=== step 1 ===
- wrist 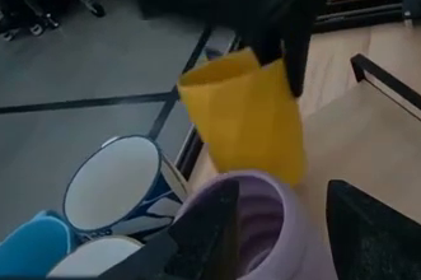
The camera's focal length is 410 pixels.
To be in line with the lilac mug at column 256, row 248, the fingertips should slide 0.8 centimeters to the left.
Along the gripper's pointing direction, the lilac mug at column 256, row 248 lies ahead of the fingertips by 14.6 centimeters.
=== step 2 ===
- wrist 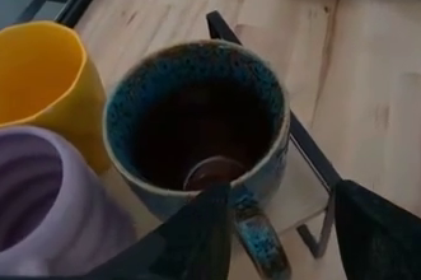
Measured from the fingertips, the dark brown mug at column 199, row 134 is 17.0 centimeters away.
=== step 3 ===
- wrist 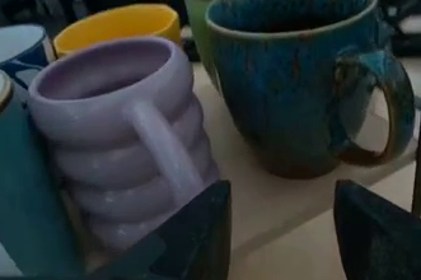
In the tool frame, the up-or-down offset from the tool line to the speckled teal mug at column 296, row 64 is 1.7 centimeters up.
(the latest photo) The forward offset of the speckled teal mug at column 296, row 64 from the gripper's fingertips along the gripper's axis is 10.8 centimeters.
